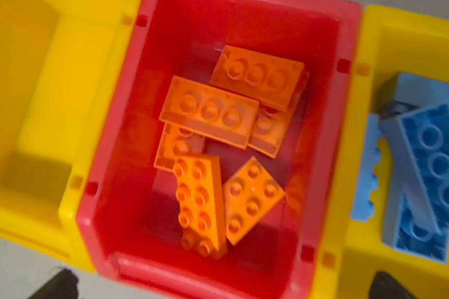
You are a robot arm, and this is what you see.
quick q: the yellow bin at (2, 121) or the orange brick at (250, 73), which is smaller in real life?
orange brick
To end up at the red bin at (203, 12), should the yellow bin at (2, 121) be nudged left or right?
right
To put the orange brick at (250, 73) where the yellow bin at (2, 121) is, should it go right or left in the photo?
left
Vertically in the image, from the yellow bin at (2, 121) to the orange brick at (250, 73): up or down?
up
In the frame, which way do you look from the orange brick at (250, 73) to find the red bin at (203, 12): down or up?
up
